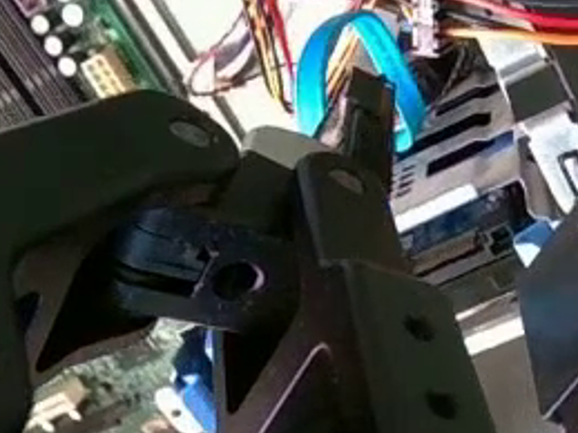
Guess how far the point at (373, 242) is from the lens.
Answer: It's 10.7cm away.
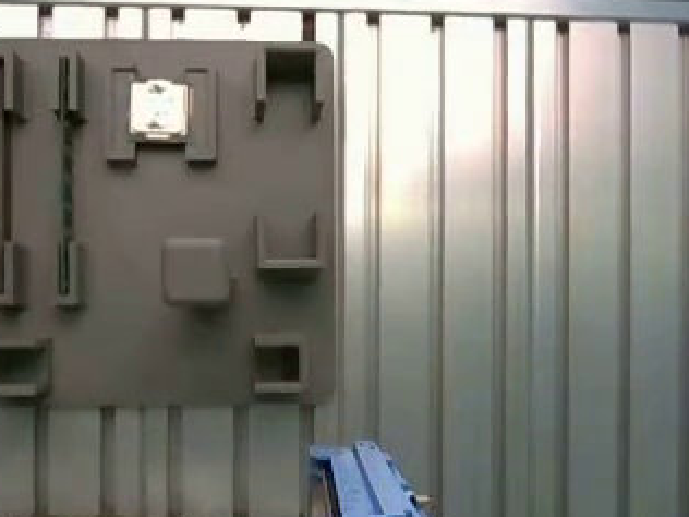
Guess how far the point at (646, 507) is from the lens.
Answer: It's 53.2cm away.
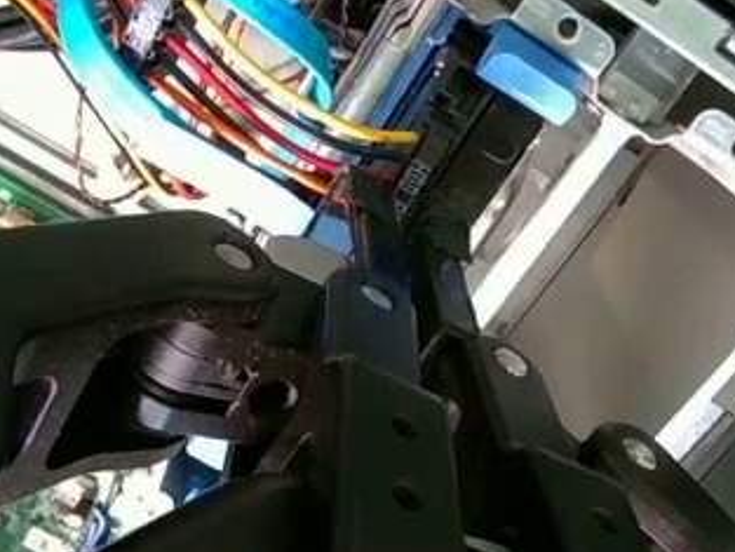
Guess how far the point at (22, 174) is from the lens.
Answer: It's 32.0cm away.
